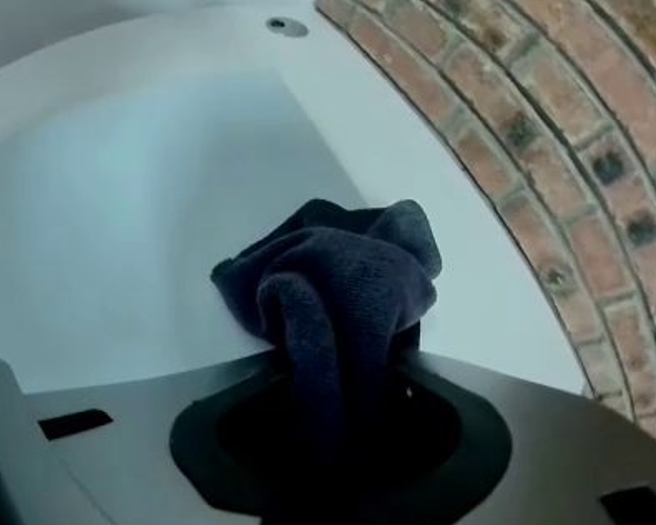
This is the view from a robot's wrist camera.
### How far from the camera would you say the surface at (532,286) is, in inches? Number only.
10.8

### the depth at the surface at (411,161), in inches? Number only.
10.4

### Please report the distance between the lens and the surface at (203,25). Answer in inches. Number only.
9.2

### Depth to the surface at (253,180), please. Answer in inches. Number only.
7.8

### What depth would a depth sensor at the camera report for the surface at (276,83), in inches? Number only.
9.4

